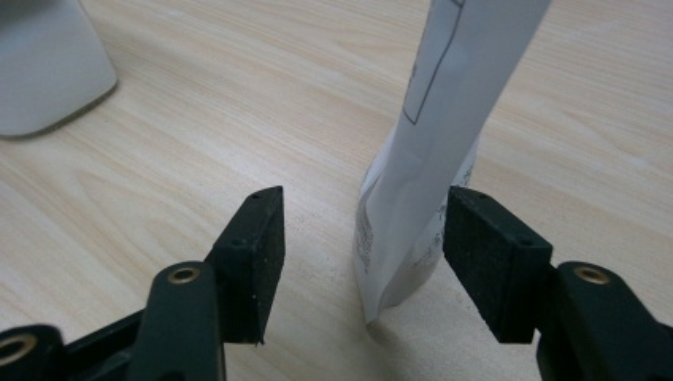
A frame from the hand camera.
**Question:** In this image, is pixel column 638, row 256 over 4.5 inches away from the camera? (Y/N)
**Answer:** Y.

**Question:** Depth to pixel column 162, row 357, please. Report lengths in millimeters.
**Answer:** About 48 millimeters.

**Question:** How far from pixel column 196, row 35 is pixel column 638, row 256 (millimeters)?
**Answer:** About 290 millimeters.

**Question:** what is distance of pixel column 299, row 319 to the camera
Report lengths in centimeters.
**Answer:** About 12.9 centimeters.

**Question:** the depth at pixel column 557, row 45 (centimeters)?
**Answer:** About 26.4 centimeters.

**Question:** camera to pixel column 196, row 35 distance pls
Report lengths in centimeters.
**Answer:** About 24.5 centimeters.

